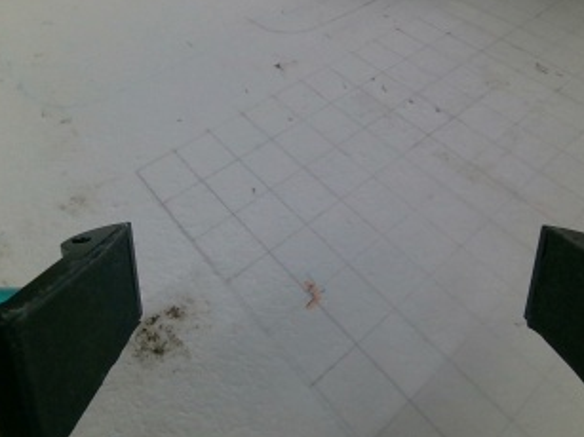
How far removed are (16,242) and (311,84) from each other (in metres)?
0.15

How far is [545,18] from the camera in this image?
0.871ft

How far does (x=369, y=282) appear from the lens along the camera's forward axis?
150 millimetres

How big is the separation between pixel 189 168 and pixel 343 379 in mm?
110

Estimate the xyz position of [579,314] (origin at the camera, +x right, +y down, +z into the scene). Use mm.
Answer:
(58, 19, 83)

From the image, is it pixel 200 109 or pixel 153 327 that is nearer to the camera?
pixel 153 327

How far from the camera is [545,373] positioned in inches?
5.14

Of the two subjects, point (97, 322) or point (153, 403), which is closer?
point (97, 322)

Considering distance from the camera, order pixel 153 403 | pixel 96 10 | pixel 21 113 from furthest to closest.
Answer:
pixel 96 10 > pixel 21 113 > pixel 153 403

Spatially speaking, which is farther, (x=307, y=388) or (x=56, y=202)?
(x=56, y=202)

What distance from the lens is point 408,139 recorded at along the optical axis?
0.20 meters

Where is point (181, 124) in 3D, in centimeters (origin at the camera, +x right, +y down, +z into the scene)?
(-5.4, -4.6, 20.0)

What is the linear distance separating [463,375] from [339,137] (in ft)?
0.37

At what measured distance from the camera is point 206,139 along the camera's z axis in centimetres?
19.4

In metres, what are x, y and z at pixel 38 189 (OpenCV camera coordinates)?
(-0.109, -0.013, 0.176)

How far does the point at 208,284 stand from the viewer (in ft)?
0.49

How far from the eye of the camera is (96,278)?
3.07 inches

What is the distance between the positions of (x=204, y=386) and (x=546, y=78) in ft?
0.76

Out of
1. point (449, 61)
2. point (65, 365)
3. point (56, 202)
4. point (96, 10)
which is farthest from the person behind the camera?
point (96, 10)

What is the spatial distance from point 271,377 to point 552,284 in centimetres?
8.3

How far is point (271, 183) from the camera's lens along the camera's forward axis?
178 millimetres

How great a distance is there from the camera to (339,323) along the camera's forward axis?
14.1cm
